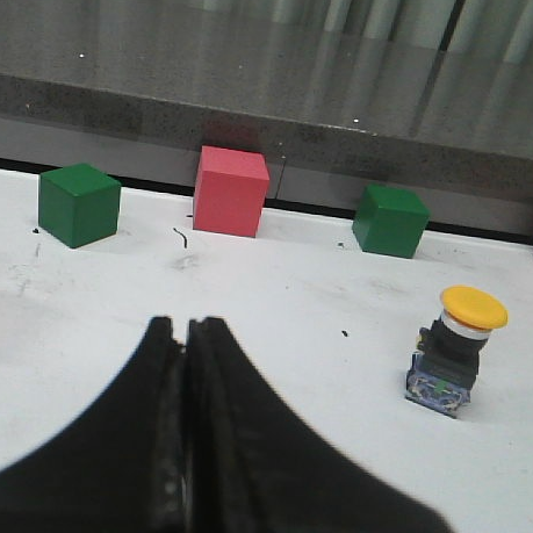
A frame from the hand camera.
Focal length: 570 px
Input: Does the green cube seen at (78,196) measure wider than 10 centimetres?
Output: No.
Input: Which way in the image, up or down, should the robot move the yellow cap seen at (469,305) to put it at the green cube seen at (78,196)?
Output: Up.
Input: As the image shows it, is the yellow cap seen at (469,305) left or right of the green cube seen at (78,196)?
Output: Right.
